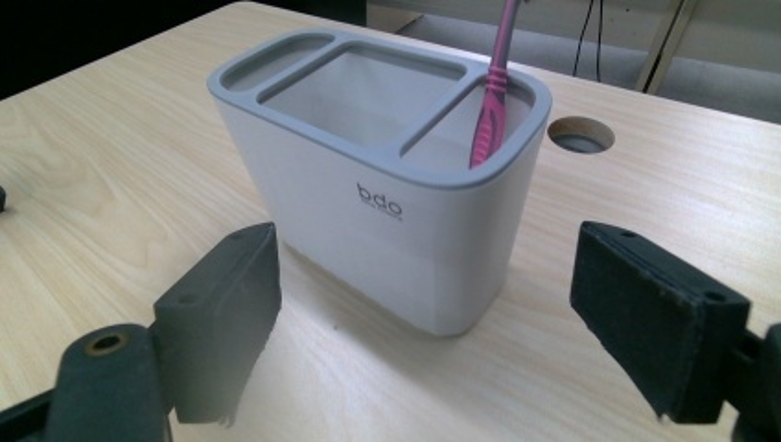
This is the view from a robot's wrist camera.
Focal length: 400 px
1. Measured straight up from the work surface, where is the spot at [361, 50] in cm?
10.9 centimeters
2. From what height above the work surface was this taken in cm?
19.8 centimeters
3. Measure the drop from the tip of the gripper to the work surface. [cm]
11.1 centimeters
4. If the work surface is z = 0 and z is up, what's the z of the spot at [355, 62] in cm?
10.2 centimeters
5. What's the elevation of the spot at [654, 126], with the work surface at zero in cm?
0.0 centimeters
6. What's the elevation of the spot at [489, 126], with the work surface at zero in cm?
10.0 centimeters
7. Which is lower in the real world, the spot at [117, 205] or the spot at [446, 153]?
the spot at [117, 205]
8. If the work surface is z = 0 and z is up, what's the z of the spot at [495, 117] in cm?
10.2 centimeters
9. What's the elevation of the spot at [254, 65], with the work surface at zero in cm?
10.8 centimeters
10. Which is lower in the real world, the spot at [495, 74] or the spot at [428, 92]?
the spot at [428, 92]
